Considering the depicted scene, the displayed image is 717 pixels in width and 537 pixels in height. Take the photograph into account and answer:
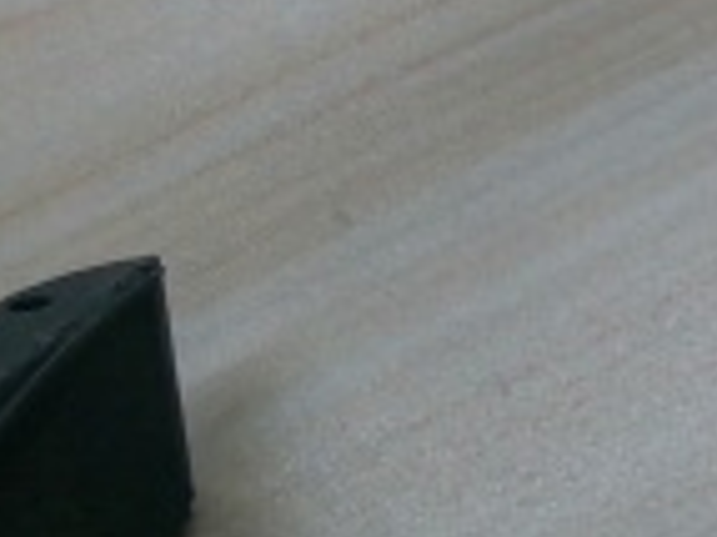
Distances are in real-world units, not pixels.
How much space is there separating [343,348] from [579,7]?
0.055 m

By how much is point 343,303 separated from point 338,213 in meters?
0.012

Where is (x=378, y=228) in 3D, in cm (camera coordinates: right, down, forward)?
(0.3, -0.5, 13.4)

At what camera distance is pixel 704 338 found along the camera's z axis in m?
0.120

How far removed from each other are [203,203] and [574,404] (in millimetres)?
52

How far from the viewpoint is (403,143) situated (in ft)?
0.452

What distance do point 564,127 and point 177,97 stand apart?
50 mm

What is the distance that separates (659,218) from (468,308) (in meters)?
0.025

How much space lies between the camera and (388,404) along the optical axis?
12.5cm

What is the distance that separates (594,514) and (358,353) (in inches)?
1.27

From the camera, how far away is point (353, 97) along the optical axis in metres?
0.142

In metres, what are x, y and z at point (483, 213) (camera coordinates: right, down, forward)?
(0.015, -0.007, 0.132)

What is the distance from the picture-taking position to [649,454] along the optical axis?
116 millimetres

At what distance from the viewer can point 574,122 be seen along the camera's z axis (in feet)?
0.441

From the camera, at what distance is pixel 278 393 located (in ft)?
0.419

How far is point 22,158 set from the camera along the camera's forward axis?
5.81 inches

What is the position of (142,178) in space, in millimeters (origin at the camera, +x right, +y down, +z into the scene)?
(-25, -11, 143)

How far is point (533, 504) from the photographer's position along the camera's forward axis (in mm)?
116
